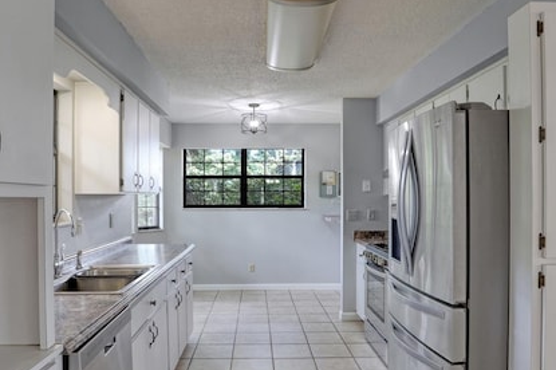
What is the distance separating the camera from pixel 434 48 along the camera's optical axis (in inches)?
120

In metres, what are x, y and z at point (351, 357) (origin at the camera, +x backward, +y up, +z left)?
(-3.60, -1.52, -0.65)

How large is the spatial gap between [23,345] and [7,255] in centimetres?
29

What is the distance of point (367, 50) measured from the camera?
3.05m

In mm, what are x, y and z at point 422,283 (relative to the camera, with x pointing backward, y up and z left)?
(-2181, -525, -767)

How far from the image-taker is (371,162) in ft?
15.5

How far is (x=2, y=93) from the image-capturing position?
106 cm

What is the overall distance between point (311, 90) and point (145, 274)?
261 centimetres

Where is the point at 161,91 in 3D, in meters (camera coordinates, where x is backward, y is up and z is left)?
(-3.72, 0.85, 1.07)

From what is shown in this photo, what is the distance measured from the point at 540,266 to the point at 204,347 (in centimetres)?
298

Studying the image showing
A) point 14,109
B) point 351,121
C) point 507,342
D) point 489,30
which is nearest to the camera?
point 14,109

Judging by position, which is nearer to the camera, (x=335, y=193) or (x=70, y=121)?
(x=70, y=121)

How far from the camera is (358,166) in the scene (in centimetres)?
470

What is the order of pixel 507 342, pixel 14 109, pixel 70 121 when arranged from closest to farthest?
pixel 14 109, pixel 507 342, pixel 70 121

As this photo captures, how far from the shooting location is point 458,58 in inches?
106

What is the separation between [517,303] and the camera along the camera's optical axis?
185cm

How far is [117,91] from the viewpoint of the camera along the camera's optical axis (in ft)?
9.29

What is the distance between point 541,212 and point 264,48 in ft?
6.71

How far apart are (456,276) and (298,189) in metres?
4.37

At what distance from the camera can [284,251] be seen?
6168mm

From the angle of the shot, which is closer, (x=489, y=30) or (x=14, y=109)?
(x=14, y=109)

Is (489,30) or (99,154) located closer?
(489,30)

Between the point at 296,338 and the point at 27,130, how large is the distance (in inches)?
137
